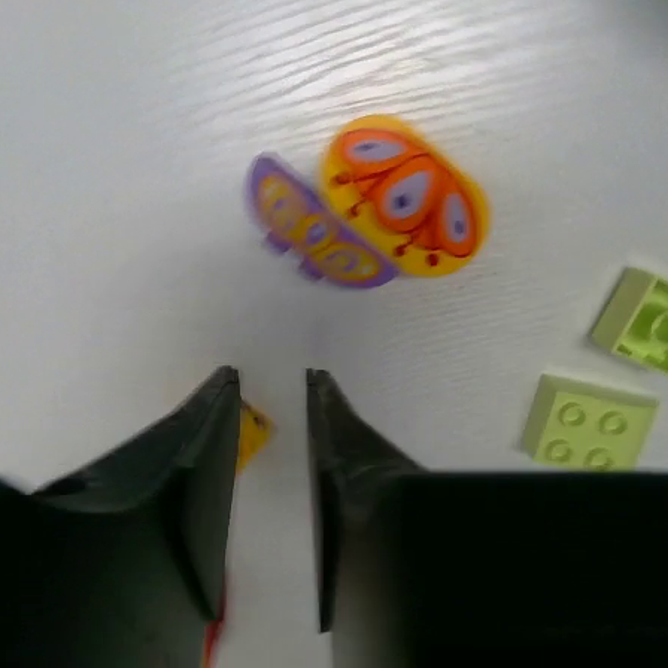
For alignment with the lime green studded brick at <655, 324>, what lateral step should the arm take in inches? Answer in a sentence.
I need to move sideways to line up with the lime green studded brick at <655, 324>, and the move is 5in to the right.
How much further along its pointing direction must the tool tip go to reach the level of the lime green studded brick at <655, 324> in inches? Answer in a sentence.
Along the tool axis, the lime green studded brick at <655, 324> sits beyond the tool tip by 2in.
